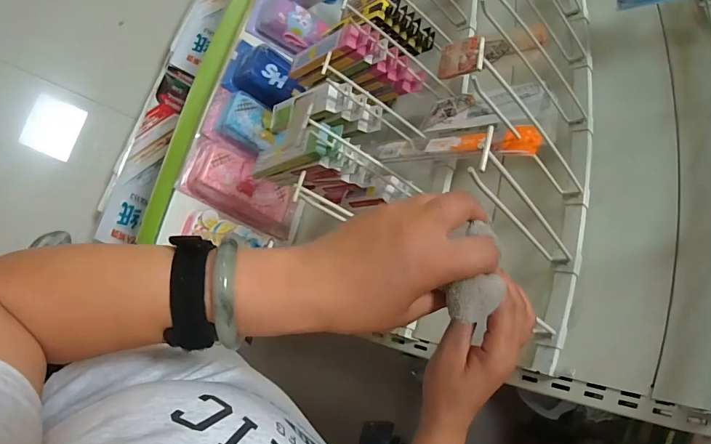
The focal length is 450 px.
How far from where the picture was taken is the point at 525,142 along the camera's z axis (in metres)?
0.48

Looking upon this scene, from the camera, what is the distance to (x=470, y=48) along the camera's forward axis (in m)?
0.69

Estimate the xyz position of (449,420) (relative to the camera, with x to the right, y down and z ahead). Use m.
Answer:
(0.085, 0.160, 0.338)

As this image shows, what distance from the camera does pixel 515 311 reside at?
34.8cm

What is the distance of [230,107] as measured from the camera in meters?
0.86

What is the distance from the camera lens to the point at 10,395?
153 mm

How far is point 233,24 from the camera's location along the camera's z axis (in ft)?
3.03

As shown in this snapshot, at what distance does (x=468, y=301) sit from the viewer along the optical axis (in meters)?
0.28

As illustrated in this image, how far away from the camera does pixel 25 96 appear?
96.5 cm

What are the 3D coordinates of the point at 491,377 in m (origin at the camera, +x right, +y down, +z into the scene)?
(0.114, 0.120, 0.331)

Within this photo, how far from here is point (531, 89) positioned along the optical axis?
1.927ft
